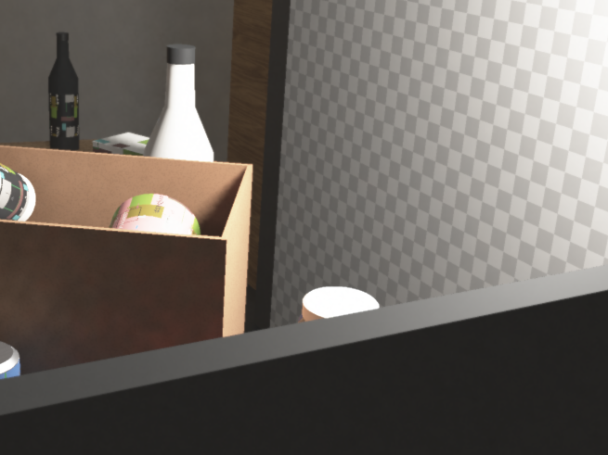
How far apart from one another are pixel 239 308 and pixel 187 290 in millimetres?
162

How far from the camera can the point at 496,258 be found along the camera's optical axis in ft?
3.821

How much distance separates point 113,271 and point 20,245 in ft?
0.233

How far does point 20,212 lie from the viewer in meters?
0.811

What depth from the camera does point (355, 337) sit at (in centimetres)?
31.5

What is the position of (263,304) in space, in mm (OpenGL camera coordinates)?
(-131, -247, -2923)

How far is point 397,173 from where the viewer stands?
1.324m

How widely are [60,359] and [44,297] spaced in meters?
0.052

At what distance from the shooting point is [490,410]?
0.360 metres

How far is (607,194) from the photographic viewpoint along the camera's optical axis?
100.0 cm

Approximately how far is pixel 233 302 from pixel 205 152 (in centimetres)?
27.0

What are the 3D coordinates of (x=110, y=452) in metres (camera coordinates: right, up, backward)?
(-0.059, -0.069, -0.276)

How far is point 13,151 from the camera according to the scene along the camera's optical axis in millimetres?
848

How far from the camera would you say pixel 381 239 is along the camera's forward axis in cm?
138.0

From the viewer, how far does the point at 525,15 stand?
3.519ft

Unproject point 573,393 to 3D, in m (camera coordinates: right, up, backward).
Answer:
(0.111, -0.069, -0.383)
